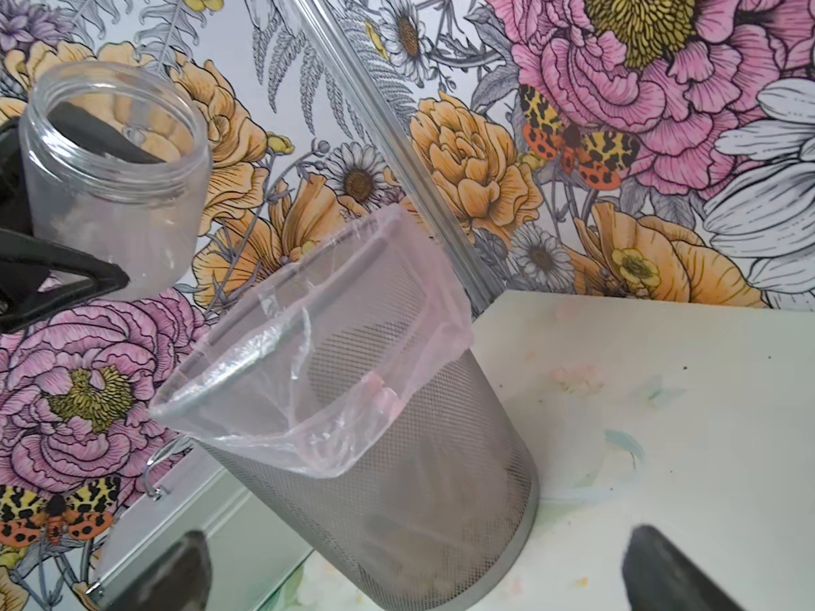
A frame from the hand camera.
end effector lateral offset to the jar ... 15.3 cm to the left
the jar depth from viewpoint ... 22.7 cm
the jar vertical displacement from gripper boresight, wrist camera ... 2.4 cm up
